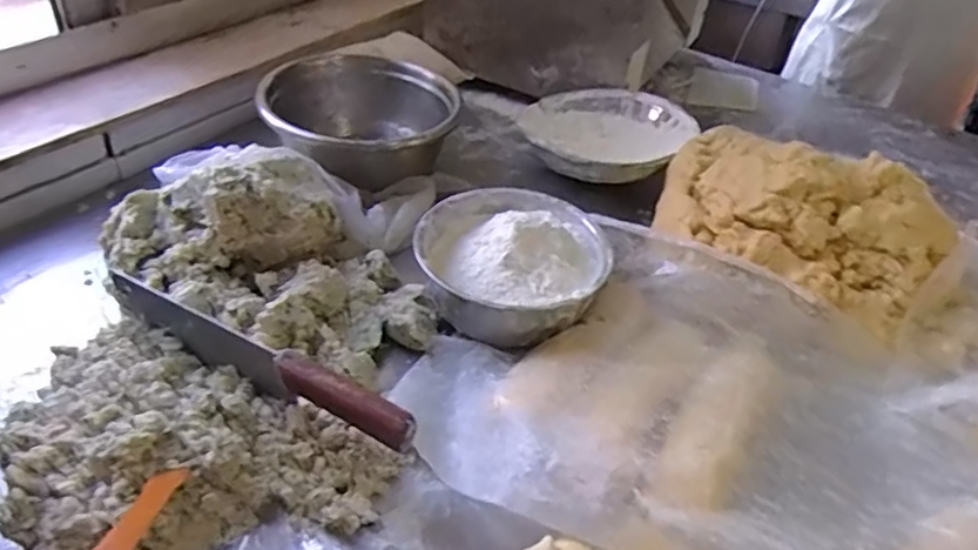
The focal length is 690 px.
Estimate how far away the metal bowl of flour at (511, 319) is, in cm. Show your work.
Opposite edges: (413, 254), (612, 254)
Physical size ~ 20.3 cm
Size in the image = 612 - 413 = 199 px
Distance from the camera = focal length * physical size / size in the image = 690 * 20.3 / 199 = 70.4 cm
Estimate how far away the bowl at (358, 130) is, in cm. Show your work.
Opposite edges: (255, 106), (461, 106)
Physical size ~ 26.5 cm
Size in the image = 461 - 255 = 206 px
Distance from the camera = focal length * physical size / size in the image = 690 * 26.5 / 206 = 88.8 cm
